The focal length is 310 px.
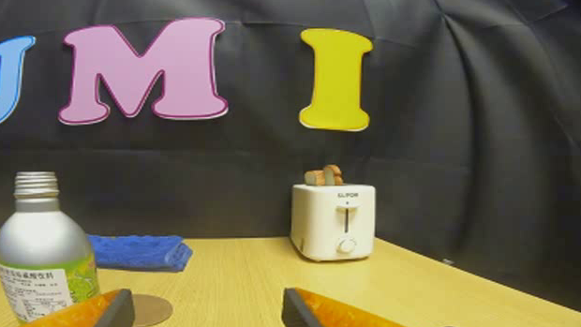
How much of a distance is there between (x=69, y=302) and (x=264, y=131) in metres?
0.550

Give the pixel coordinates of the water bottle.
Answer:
[44, 253]

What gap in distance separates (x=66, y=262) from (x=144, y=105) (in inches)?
20.80

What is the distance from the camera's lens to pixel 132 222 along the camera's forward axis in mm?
580

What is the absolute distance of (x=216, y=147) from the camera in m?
0.615

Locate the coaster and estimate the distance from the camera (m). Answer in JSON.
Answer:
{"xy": [151, 308], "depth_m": 0.279}

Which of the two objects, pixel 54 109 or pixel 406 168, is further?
pixel 406 168

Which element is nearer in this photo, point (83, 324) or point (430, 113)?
point (83, 324)

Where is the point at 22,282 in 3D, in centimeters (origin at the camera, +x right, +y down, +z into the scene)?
(-13.8, 7.2, 9.8)

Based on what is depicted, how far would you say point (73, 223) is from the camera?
0.453 feet

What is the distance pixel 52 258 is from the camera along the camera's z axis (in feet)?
0.365

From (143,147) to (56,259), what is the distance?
507mm

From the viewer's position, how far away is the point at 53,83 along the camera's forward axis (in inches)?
19.29

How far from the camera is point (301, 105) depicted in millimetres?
648

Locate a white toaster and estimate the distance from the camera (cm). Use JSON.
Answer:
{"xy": [334, 220], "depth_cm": 47.9}

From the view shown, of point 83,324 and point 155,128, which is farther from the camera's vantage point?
point 155,128

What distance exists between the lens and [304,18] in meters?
0.637

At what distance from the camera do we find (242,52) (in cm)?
60.8

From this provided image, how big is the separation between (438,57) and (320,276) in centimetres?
71.3

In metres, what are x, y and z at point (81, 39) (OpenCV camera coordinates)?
(-0.445, -0.342, 0.504)
